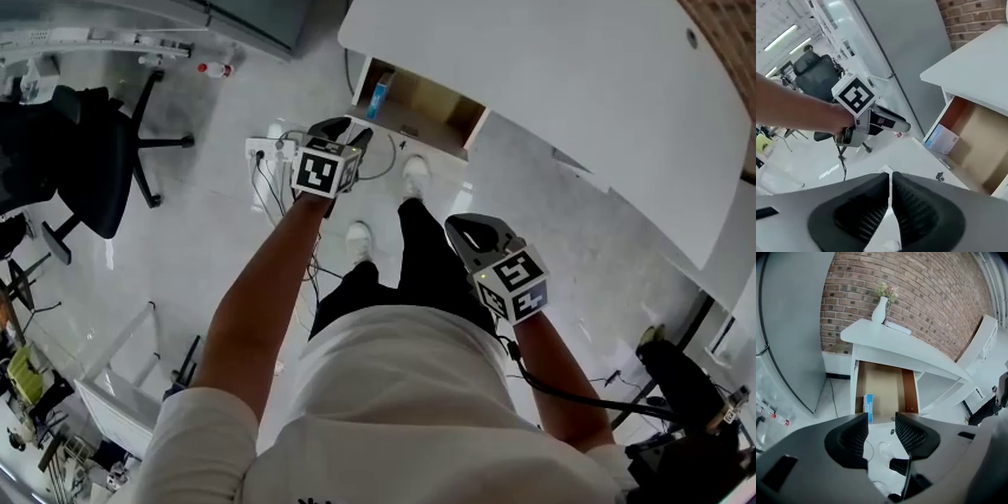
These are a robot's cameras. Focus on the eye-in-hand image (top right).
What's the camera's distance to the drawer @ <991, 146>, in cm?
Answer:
It's roughly 34.8 cm from the lens.
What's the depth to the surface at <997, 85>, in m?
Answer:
It's roughly 0.210 m from the lens.
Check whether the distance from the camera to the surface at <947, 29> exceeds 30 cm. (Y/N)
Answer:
Y
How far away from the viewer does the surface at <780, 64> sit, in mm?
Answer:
About 4418 mm from the camera.
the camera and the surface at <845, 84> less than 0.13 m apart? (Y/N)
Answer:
N
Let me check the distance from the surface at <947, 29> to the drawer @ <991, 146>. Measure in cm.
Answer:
They're about 91.8 cm apart.
